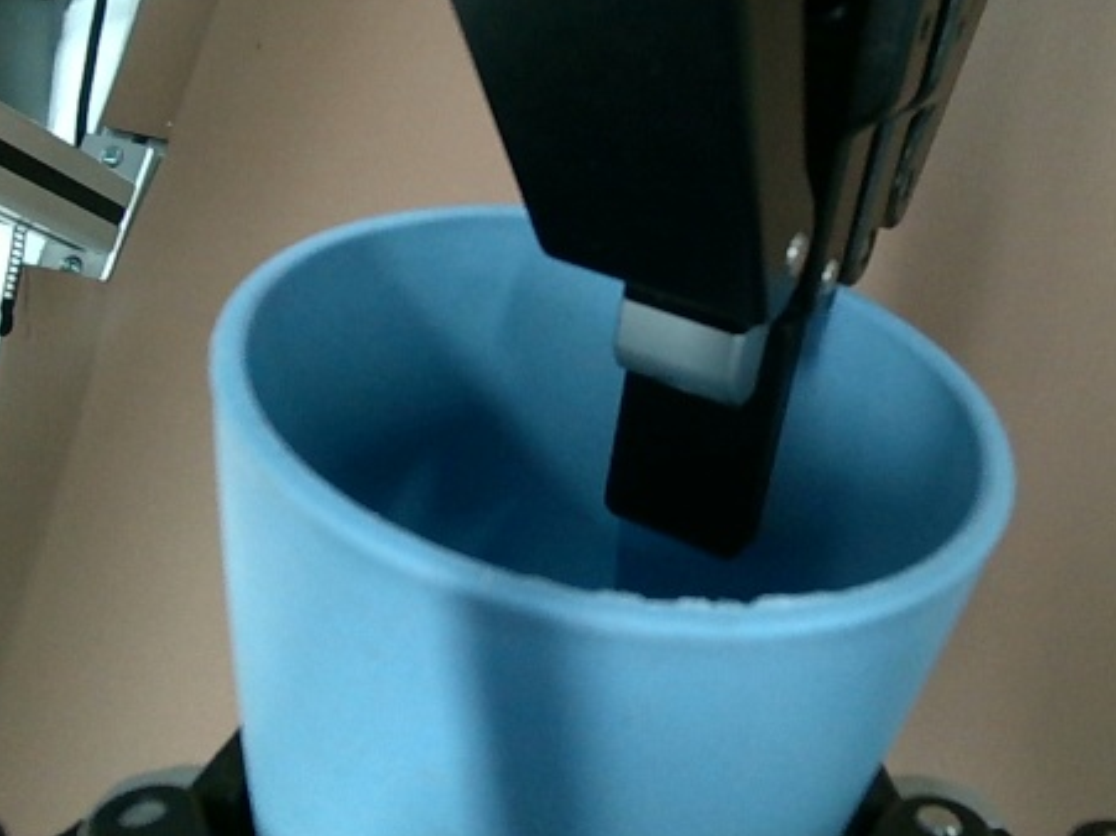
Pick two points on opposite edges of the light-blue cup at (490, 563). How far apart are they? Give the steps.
Physical size ≈ 7.2 cm
Opposite edges: (226, 563), (981, 563)
Apparent size = 981 - 226 = 755 px
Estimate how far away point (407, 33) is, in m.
0.490
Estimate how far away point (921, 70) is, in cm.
11.8
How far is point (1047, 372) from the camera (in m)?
0.427
